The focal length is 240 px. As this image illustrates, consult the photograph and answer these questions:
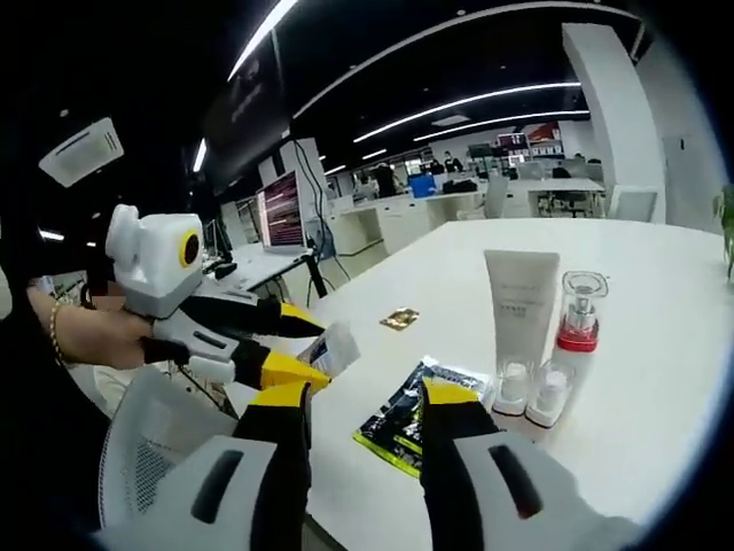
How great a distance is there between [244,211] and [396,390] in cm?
559.3

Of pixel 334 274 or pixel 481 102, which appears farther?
pixel 481 102

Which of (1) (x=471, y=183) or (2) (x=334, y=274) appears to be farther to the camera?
(2) (x=334, y=274)

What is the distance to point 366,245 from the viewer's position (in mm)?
4141

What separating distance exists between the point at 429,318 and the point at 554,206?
10.947 feet

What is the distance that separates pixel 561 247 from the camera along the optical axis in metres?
0.529

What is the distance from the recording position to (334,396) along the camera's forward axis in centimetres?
32.5

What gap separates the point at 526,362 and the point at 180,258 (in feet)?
0.843

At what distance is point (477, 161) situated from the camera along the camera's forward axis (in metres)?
4.603

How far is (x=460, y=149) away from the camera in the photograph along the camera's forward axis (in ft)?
16.490

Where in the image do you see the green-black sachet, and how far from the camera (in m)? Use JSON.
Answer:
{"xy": [404, 427], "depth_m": 0.240}

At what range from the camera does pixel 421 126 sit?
4.989 meters

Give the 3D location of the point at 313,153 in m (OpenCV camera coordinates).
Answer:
(-1.055, -2.624, 4.620)

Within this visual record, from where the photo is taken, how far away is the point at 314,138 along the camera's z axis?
4776 mm

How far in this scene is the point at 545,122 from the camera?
11.842 ft

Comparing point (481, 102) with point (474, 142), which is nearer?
point (481, 102)

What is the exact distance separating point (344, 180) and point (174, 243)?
5.817m

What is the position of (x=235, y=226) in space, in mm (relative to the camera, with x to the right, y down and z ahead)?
(-2883, -1129, 4874)
